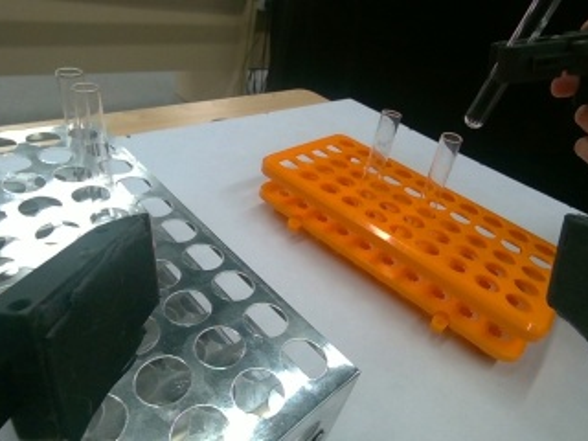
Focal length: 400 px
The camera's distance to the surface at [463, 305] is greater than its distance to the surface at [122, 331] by 20 centimeters.
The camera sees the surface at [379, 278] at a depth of 30 centimeters.
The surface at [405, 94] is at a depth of 127 centimeters.
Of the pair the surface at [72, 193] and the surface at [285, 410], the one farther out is the surface at [72, 193].
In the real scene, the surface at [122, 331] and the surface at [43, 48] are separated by 161 centimeters, point to point.
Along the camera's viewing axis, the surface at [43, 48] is 134 centimeters out.
